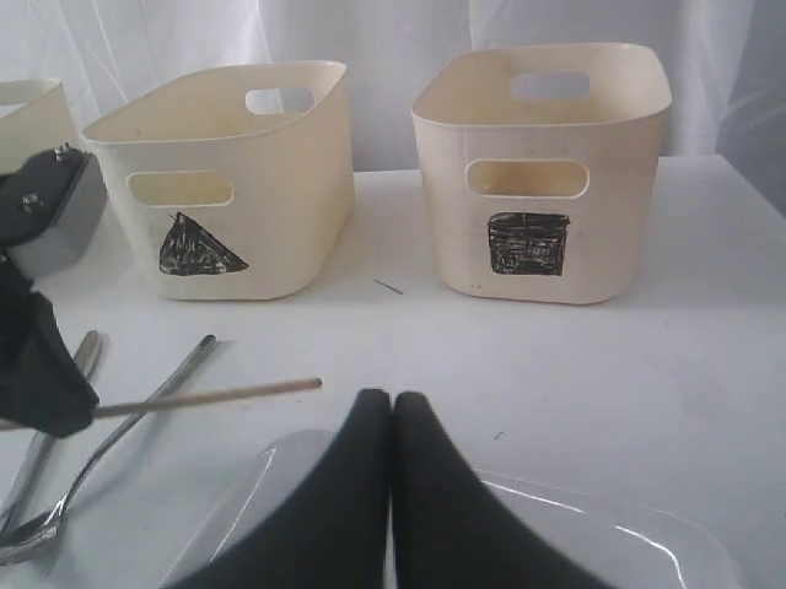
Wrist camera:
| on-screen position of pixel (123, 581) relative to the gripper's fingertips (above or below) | below |
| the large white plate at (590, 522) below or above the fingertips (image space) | below |
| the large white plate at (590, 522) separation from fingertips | 8.0 inches |
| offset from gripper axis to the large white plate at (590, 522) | right: 3.7 inches, down: 5.2 inches |
